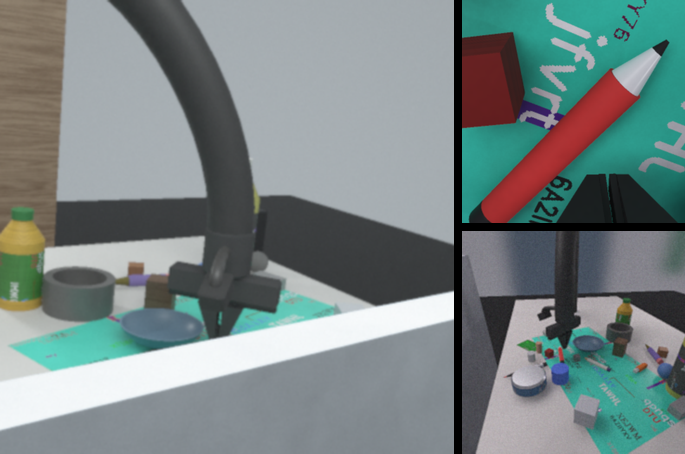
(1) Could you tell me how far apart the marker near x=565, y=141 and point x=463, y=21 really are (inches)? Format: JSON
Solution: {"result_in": 2.0}
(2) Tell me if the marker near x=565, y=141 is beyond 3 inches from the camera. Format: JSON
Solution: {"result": true}
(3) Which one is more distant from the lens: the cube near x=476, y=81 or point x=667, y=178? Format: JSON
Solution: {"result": "point x=667, y=178"}
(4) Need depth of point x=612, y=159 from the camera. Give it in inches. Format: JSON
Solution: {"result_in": 5.2}
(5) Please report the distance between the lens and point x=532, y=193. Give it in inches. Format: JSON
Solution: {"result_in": 4.9}
